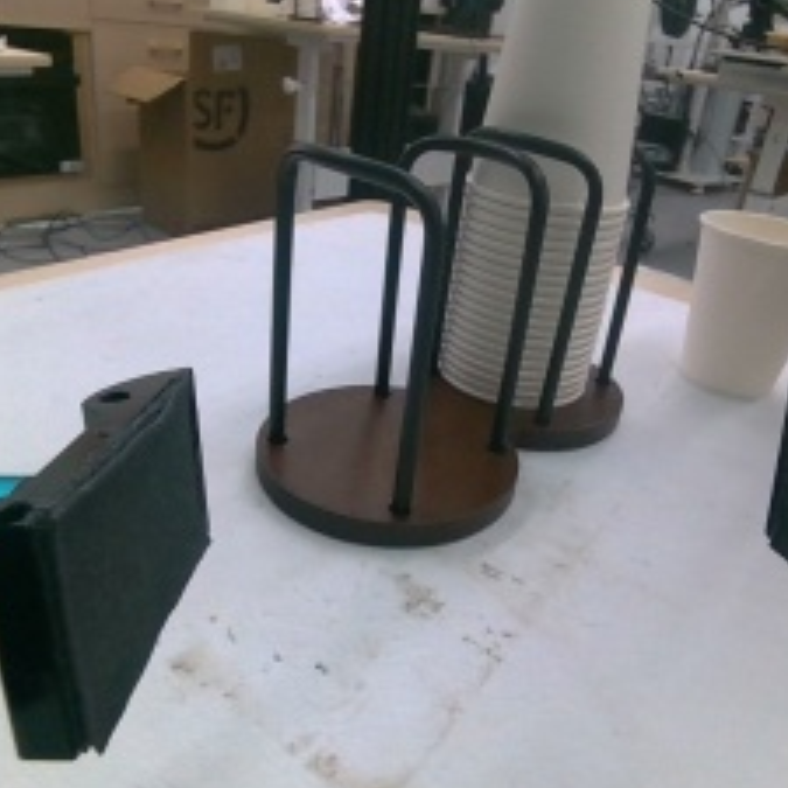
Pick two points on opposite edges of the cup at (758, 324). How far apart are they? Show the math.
Actual size ≈ 10.9 cm
Endpoints: (746, 398), (776, 218)
Apparent size = √((776 - 746)² + (398 - 218)²) = 182 px
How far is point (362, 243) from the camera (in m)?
0.62
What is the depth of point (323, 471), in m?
0.29
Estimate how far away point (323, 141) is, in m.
2.51
